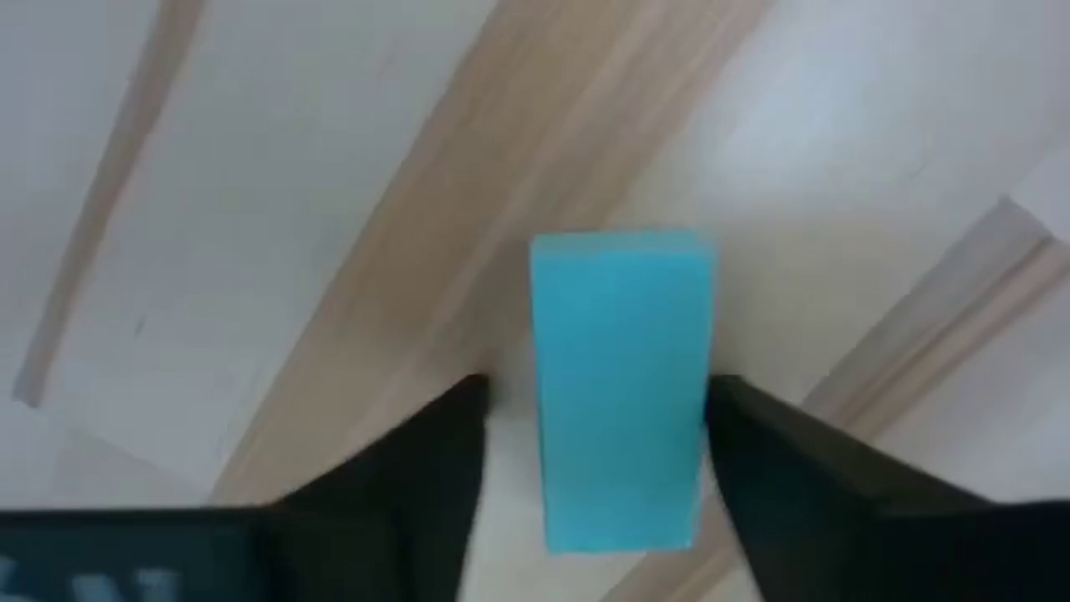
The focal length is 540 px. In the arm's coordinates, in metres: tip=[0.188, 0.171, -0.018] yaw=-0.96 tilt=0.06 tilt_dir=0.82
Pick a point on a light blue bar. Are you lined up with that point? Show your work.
Light blue bar: pixel (622, 388)
Where the gripper would land: (596, 397)
Error right in the image ≈ 0.003 m
Error up in the image ≈ 0.013 m
Image right, in the arm's axes = (cos(yaw), sin(yaw)) = (cos(-0.96), sin(-0.96)) = (0.574, -0.819)
Image up, in the arm's axes = (-sin(yaw), cos(yaw)) = (0.819, 0.574)
Move = error right × image right + error up × image up = 0.003 × (0.574, -0.819) + 0.013 × (0.819, 0.574) = (0.012, 0.005) m
Target = tip + move = (0.188, 0.171) + (0.012, 0.005) = (0.200, 0.176) m
Length of the move = √(0.012² + 0.005²) = 0.013 m
Lined up (within 0.02 m)? 0.013 < 0.02, so yes
